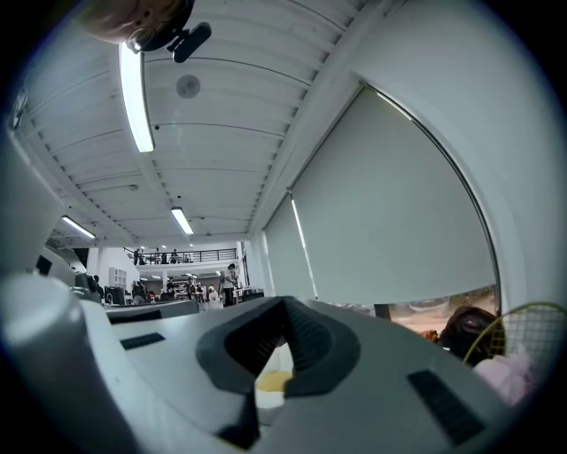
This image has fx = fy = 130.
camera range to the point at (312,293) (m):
1.71
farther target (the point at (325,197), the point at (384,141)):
point at (325,197)
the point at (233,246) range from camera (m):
4.91
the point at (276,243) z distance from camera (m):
2.80
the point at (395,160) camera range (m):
0.73
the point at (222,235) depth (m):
4.02
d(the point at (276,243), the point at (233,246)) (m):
2.79
